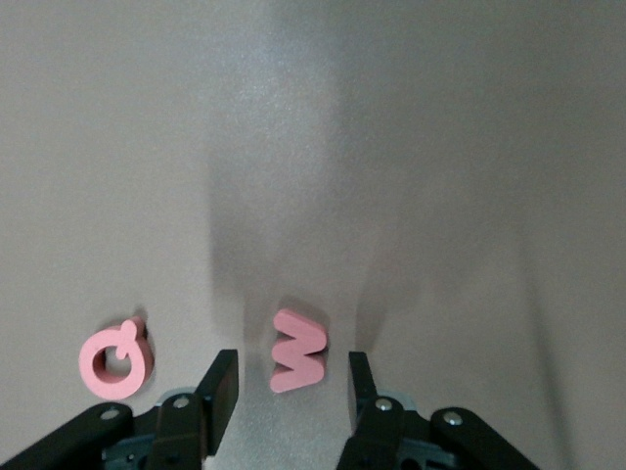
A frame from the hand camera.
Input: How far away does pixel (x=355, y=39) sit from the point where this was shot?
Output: ~6.5 inches
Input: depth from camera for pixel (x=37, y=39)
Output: ~7.0 inches
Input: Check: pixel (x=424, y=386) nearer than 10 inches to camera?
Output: Yes
